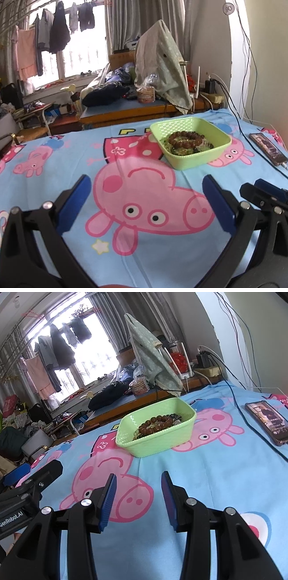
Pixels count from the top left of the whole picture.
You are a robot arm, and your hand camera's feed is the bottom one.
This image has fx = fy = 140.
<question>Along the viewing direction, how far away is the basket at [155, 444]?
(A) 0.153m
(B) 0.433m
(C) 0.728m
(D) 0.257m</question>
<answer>(D)</answer>
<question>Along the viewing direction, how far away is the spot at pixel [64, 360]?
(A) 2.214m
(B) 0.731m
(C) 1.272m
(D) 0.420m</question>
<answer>(C)</answer>
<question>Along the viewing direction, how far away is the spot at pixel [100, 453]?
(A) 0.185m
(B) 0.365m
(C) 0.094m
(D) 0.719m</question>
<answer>(B)</answer>
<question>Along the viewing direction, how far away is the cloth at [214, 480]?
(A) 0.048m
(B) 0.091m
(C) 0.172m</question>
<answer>(C)</answer>
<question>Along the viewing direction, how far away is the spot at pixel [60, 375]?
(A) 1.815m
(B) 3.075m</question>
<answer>(A)</answer>
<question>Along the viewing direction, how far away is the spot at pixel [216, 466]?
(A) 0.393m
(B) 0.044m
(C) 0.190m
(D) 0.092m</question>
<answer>(C)</answer>
